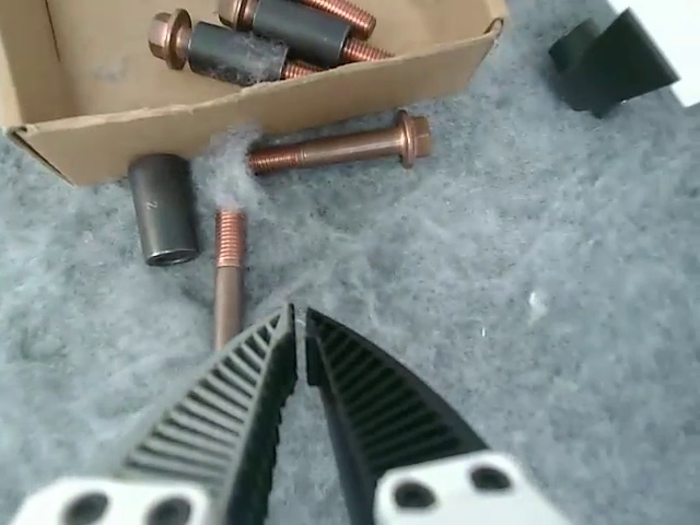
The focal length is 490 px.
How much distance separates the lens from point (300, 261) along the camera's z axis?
175 mm

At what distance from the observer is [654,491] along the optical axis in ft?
0.538

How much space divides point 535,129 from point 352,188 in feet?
0.244

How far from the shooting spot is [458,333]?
172mm

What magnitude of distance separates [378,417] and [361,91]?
4.76 inches

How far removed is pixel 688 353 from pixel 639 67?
10.3 centimetres

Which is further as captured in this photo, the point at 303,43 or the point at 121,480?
the point at 303,43

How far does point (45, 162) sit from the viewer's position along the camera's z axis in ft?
0.517

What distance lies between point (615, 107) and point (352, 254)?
0.119 metres

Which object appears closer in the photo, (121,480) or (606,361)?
(121,480)

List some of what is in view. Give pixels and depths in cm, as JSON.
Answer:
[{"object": "black sleeve", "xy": [164, 208], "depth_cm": 16.3}]

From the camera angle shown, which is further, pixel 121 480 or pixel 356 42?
pixel 356 42

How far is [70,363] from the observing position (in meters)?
0.159

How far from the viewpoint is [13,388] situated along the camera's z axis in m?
0.156

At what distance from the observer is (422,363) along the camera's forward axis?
6.67 inches

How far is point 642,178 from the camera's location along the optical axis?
18.8 centimetres

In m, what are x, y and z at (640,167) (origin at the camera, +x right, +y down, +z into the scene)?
(0.110, -0.037, 0.189)

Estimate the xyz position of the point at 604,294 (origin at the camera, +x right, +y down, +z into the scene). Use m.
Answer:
(0.091, 0.010, 0.179)
